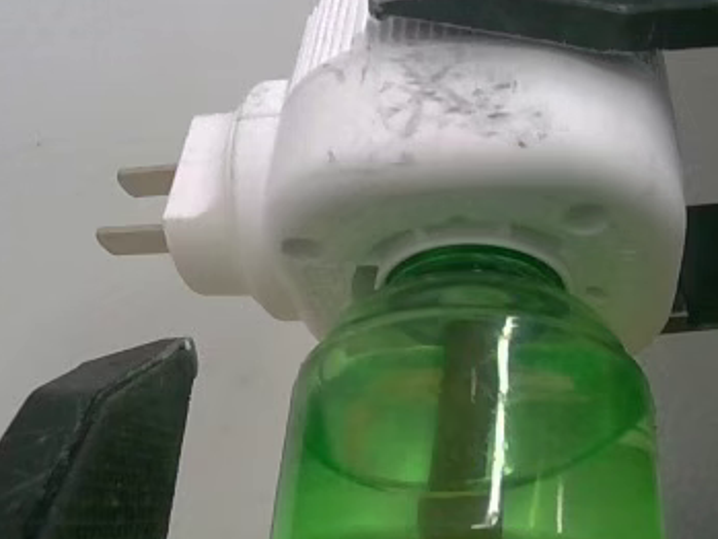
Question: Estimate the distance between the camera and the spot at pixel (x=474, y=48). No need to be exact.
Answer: 4 inches

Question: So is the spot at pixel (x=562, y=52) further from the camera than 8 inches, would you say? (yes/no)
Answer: no

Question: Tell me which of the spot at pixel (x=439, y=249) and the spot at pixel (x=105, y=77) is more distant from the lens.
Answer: the spot at pixel (x=105, y=77)

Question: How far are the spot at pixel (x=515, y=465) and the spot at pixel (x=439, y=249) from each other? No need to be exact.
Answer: 1 inch

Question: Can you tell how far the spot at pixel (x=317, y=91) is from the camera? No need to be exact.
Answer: 4 inches

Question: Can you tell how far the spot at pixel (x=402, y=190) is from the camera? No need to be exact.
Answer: 3 inches

